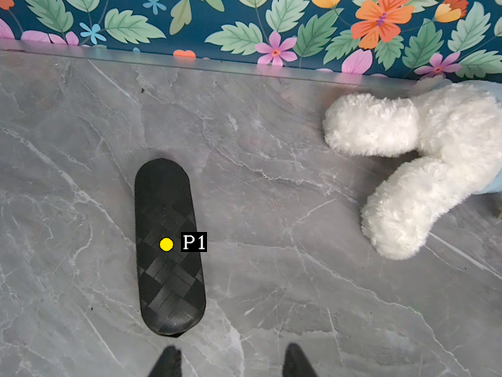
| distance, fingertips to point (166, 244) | 211mm. |
